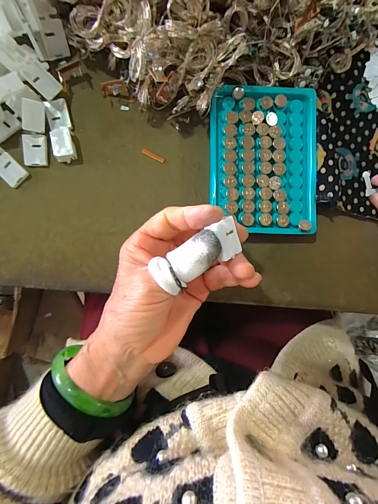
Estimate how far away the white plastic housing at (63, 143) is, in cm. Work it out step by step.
Edge pixels: (59, 127), (68, 163)
True size ≈ 3.4 cm
Apparent size = √((68 − 59)² + (163 − 127)²) = 37 px
Focal length ≈ 280 px
Distance from the camera = focal length × true size / apparent size = 280 × 3.4 / 37 = 25.7 cm
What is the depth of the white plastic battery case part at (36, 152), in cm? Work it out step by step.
Edge pixels: (34, 134), (34, 167)
True size ≈ 2.9 cm
Apparent size = 167 − 134 = 33 px
Distance from the camera = focal length × true size / apparent size = 280 × 2.9 / 33 = 24.6 cm
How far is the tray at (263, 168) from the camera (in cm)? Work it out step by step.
Edge pixels: (264, 86), (264, 234)
True size ≈ 13.5 cm
Apparent size = 234 − 86 = 148 px
Distance from the camera = focal length × true size / apparent size = 280 × 13.5 / 148 = 25.5 cm
